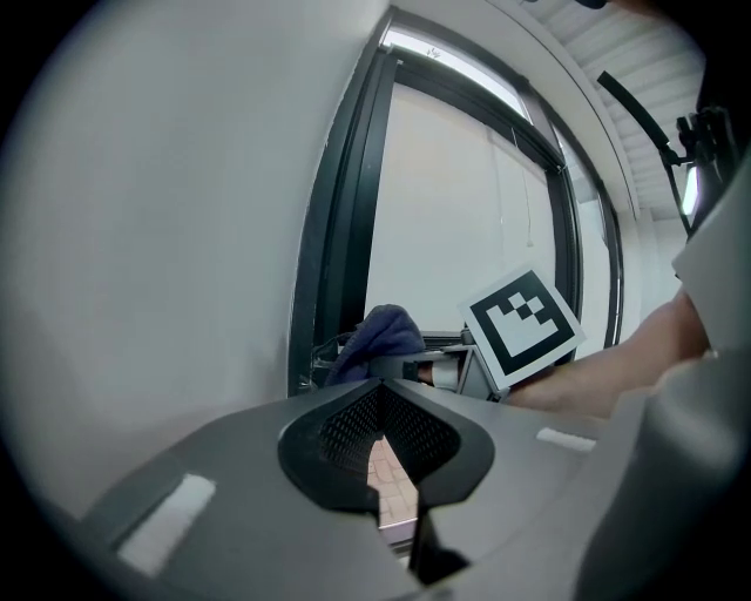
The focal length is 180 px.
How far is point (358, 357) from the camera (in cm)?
17.2
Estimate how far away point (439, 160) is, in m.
0.384
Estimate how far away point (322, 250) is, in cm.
22.8
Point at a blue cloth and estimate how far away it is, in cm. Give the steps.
Location: (387, 332)
Endpoints: (336, 359), (414, 321)
Size in pixels = √((414 − 336)² + (359 − 321)²) = 87 px
True size ≈ 8.6 cm
Distance = focal length × true size ÷ size in pixels = 180 × 8.6 ÷ 87 = 17.8 cm
